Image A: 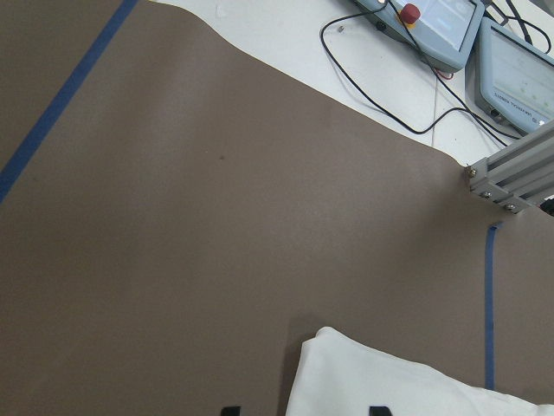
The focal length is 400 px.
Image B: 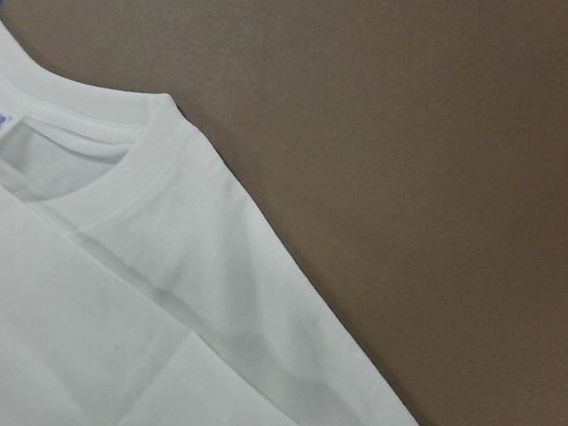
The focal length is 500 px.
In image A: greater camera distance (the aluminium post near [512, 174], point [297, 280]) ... the aluminium post near [512, 174]
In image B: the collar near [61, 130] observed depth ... 0.259 m
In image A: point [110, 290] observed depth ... 0.252 m
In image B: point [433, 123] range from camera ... 0.226 m
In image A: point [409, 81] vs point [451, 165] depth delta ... 0.205 m
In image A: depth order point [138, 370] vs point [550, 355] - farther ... point [550, 355]
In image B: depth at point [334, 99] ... 0.236 m
